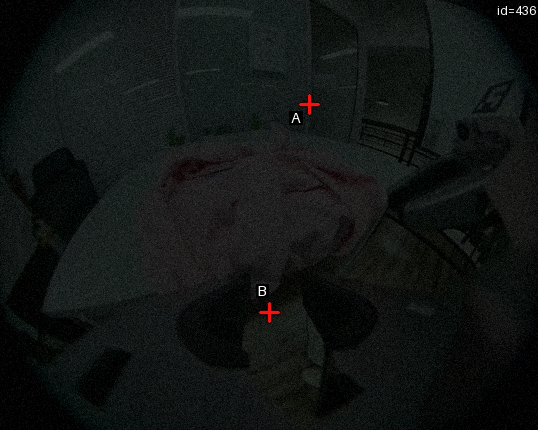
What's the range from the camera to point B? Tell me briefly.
Point B sits about 25.5 inches away.
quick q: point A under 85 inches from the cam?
yes
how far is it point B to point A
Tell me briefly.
Just about 69.9 inches.
